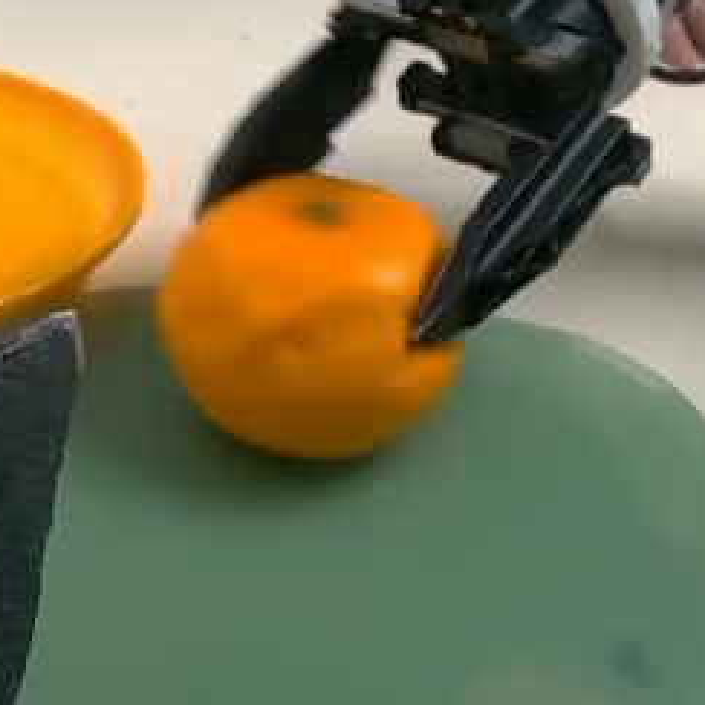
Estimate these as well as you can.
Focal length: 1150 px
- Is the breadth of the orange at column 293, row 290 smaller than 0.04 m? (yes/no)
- no
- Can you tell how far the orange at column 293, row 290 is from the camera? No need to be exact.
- 0.25 m
